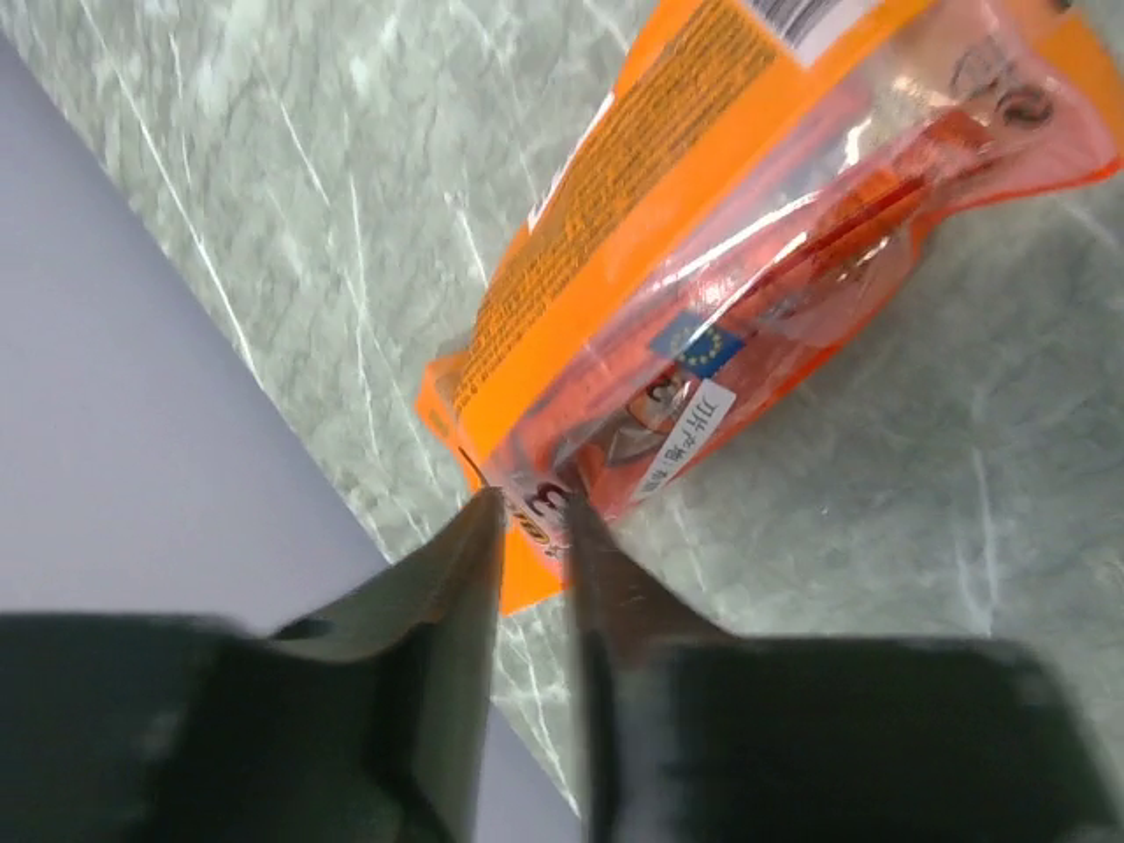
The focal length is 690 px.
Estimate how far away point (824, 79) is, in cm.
8.7
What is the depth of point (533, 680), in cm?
24.9
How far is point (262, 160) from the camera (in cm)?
21.2
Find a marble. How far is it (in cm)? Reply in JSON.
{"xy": [338, 162], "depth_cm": 19.4}
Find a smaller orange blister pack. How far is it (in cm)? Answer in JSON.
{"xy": [770, 162], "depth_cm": 9.3}
